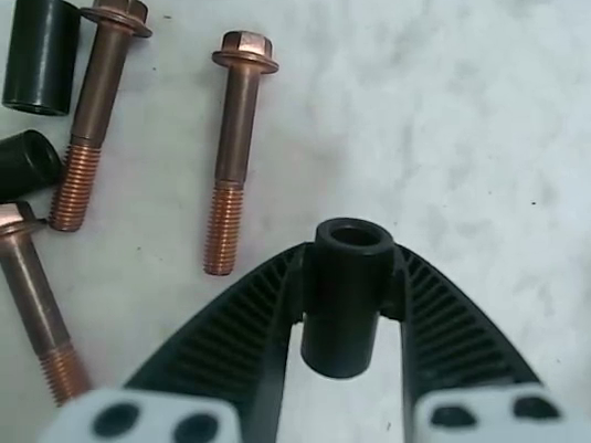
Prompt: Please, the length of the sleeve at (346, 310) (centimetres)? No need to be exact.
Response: Along its longest axis, the sleeve at (346, 310) measures 4 cm.

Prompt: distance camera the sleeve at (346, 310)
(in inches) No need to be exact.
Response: Measured from the camera, the sleeve at (346, 310) is 5 in away.

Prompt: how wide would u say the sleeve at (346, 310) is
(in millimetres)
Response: To fit around the sleeve at (346, 310), the fingers should spread 20 mm.

